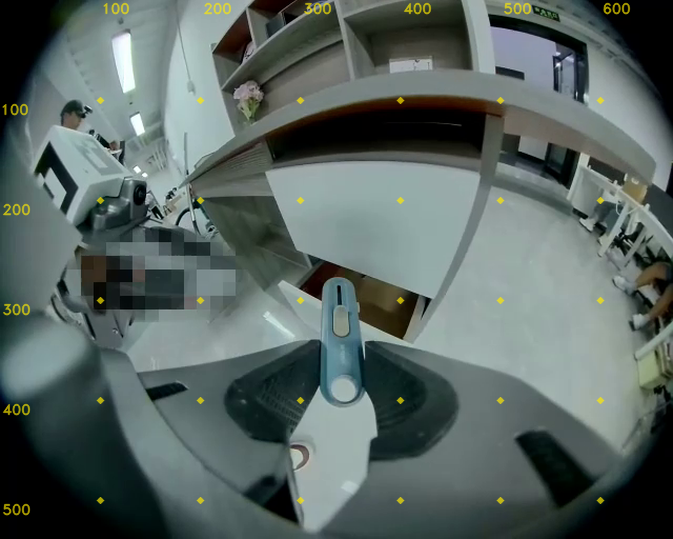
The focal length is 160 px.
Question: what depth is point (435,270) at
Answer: 12.4 cm

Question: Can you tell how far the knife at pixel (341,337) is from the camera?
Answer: 11.3 cm

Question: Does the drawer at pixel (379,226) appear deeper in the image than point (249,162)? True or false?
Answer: false

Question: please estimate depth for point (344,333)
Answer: 11.5 cm

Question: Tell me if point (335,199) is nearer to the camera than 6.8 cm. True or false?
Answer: false

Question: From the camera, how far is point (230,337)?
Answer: 74.8 cm

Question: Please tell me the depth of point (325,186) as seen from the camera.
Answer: 13.0 cm

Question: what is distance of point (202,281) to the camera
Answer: 76.4 cm

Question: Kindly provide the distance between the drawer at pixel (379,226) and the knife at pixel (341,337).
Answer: 9.3 cm

